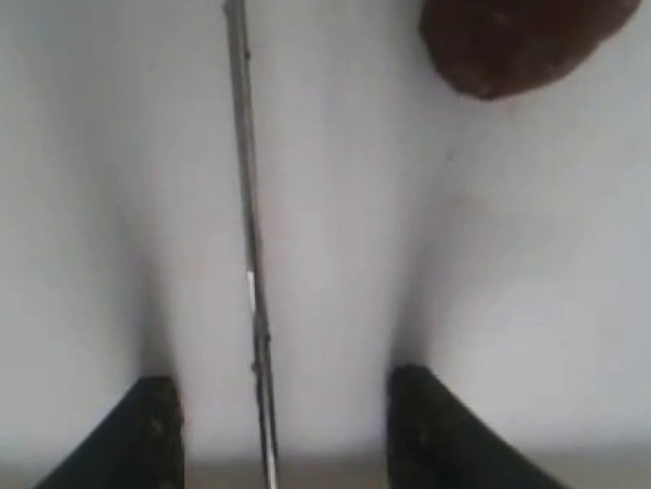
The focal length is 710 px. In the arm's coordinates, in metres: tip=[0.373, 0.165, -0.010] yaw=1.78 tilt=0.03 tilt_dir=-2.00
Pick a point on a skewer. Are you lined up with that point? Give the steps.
Skewer: pixel (252, 258)
Where the gripper would land: (281, 403)
Error right in the picture ≈ -0.005 m
Error up in the picture ≈ 0.028 m
Picture right, in the arm's axes = (cos(yaw), sin(yaw)) = (cos(1.78), sin(1.78)) = (-0.208, 0.978)
Picture up, in the arm's axes = (-sin(yaw), cos(yaw)) = (-0.978, -0.208)
Move = error right × picture right + error up × picture up = -0.005 × (-0.208, 0.978) + 0.028 × (-0.978, -0.208) = (-0.026, -0.011) m
Target = tip + move = (0.373, 0.165) + (-0.026, -0.011) = (0.347, 0.154) m
Distance to move = √((-0.026)² + (-0.011)²) = 0.028 m
Lined up (within 0.02 m)? 0.028 ≥ 0.02, so no
